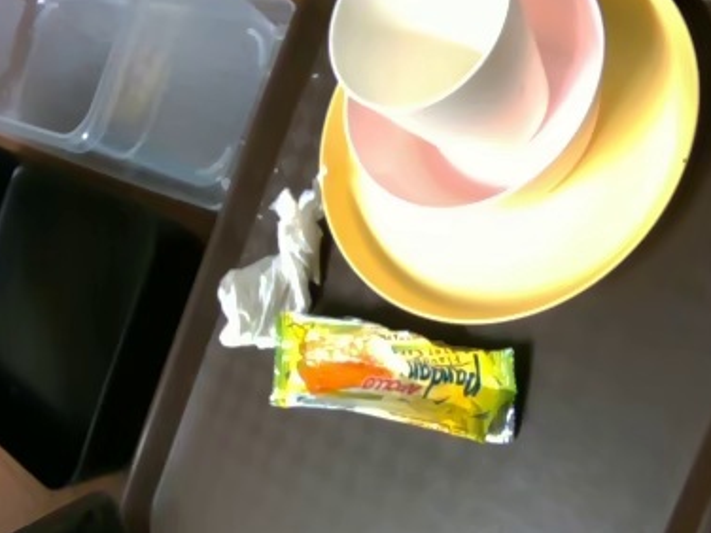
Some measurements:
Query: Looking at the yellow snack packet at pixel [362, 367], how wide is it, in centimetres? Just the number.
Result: 4.4
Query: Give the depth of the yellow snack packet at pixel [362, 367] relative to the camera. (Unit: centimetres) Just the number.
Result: 31.1
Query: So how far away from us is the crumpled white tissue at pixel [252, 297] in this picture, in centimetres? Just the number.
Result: 32.3
